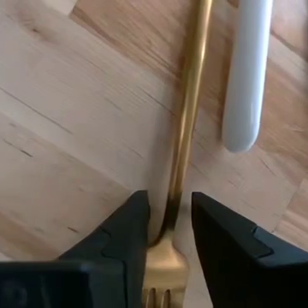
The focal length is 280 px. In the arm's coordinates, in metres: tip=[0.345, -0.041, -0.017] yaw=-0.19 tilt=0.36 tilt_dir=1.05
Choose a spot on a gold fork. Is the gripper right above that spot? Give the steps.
Gold fork: pixel (188, 103)
Where the gripper would land: (173, 200)
Offset right in the picture ≈ 0.005 m
Offset up in the picture ≈ 0.038 m
Picture right, in the arm's axes = (cos(yaw), sin(yaw)) = (cos(-0.19), sin(-0.19)) = (0.982, -0.189)
Picture up, in the arm's axes = (-sin(yaw), cos(yaw)) = (0.189, 0.982)
Move = offset right × picture right + offset up × picture up = 0.005 × (0.982, -0.189) + 0.038 × (0.189, 0.982) = (0.012, 0.036) m
Goal = tip + move = (0.345, -0.041) + (0.012, 0.036) = (0.357, -0.005) m
Length of the move = √(0.012² + 0.036²) = 0.038 m
Lined up (within 0.02 m)? 0.038 ≥ 0.02, so no
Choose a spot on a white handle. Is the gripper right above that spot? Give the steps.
White handle: pixel (244, 78)
Where the gripper would land: (173, 200)
Offset right in the picture ≈ 0.025 m
Offset up in the picture ≈ 0.046 m
Picture right, in the arm's axes = (cos(yaw), sin(yaw)) = (cos(-0.19), sin(-0.19)) = (0.982, -0.189)
Picture up, in the arm's axes = (-sin(yaw), cos(yaw)) = (0.189, 0.982)
Move = offset right × picture right + offset up × picture up = 0.025 × (0.982, -0.189) + 0.046 × (0.189, 0.982) = (0.033, 0.040) m
Goal = tip + move = (0.345, -0.041) + (0.033, 0.040) = (0.378, -0.001) m
Length of the move = √(0.033² + 0.040²) = 0.052 m
Lined up (within 0.02 m)? 0.052 ≥ 0.02, so no
